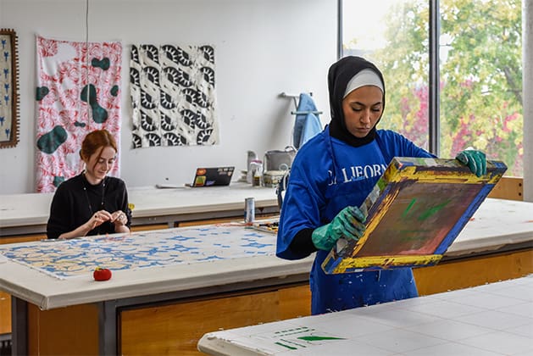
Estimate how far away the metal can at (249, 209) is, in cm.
371.7
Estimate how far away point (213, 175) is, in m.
5.902
